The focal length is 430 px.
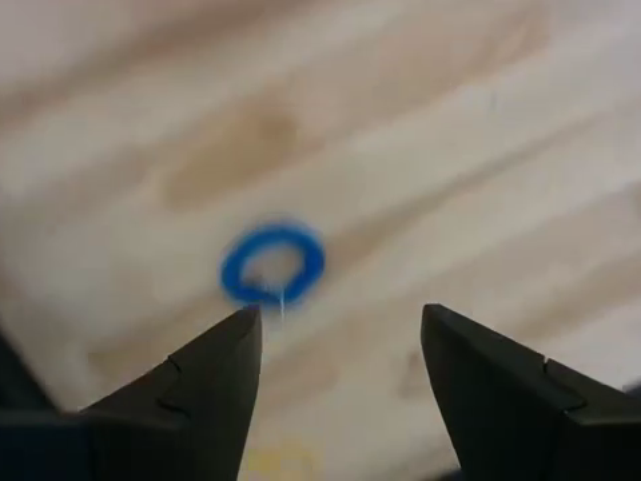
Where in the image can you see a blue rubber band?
(273, 263)

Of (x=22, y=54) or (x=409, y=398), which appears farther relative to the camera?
(x=409, y=398)

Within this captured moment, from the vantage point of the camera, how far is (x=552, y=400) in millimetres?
63

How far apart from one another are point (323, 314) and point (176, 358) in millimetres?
191

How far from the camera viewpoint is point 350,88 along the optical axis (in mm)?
225

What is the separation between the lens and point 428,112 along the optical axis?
23.5 cm

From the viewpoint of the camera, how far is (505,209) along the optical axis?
259 mm

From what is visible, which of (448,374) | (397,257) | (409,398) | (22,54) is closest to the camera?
(448,374)

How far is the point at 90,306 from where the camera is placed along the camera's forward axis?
237 millimetres

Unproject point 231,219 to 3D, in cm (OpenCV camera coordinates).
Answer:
(-4.9, -1.1, 23.5)

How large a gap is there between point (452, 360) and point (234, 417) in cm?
4.5

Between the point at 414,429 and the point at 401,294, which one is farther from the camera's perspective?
the point at 414,429

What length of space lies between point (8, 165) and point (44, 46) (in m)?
0.061

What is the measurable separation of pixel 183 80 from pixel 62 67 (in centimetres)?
5.6

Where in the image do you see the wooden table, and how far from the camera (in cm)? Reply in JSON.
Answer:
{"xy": [516, 161], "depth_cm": 25.2}

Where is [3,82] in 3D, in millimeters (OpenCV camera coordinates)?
(-150, -75, 198)

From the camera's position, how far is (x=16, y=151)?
207 mm

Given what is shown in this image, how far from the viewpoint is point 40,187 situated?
21.4cm

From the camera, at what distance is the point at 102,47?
0.657 feet
